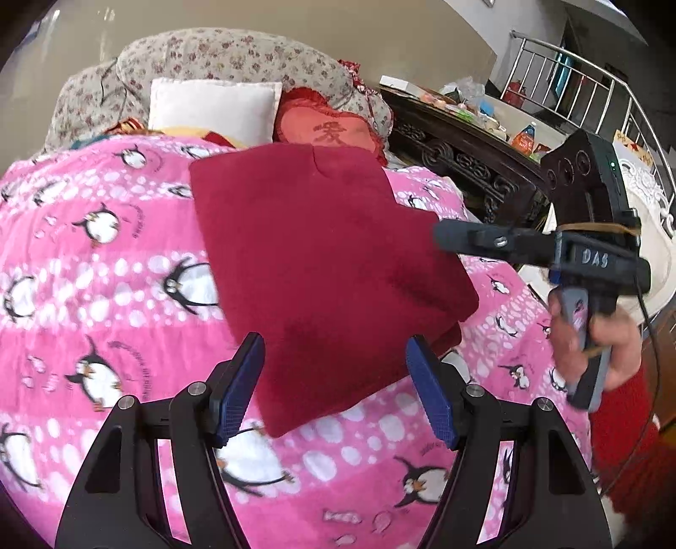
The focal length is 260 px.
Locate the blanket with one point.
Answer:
(106, 275)

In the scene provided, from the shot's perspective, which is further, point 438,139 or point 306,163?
point 438,139

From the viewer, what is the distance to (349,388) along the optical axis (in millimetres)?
139

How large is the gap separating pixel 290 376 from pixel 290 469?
6.5cm

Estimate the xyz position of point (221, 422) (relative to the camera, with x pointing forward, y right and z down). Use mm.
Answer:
(62, -33, 43)

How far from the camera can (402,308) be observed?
0.516ft

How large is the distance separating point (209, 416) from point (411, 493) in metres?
0.161

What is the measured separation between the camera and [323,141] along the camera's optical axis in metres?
0.735

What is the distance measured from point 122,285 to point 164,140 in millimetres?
296

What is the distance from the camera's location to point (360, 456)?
145mm

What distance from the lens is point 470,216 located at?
79.9 cm

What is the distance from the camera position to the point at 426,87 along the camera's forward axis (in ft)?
4.245

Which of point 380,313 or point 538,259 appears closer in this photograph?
point 538,259

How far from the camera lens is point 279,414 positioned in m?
0.134

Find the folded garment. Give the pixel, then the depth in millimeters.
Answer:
(321, 270), 163 millimeters

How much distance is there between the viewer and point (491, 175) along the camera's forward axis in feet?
2.787

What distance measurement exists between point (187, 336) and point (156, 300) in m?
0.040

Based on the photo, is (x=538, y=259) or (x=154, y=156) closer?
(x=538, y=259)

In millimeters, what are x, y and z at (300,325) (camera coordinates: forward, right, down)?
(145, -20, 28)
